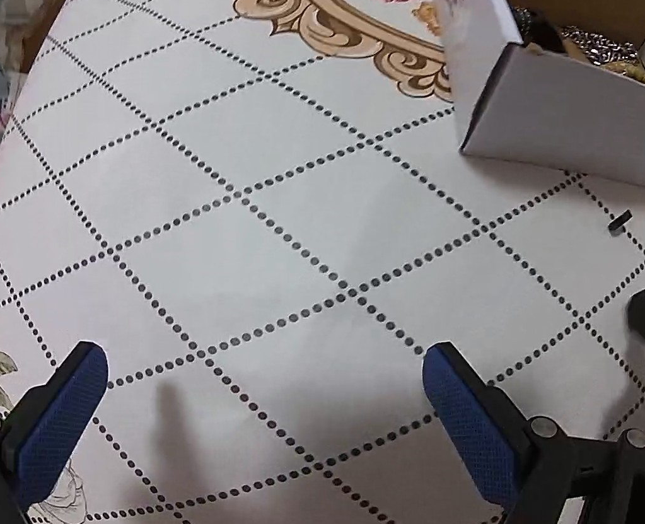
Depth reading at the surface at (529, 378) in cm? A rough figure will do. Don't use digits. Fourteen centimetres
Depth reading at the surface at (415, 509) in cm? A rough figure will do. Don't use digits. Thirteen centimetres
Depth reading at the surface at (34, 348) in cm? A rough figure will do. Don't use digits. Fourteen centimetres
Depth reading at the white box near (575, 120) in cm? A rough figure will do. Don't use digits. Twelve centimetres
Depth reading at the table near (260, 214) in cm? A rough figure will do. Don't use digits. Sixteen centimetres
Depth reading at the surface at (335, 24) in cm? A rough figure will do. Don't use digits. Nineteen centimetres
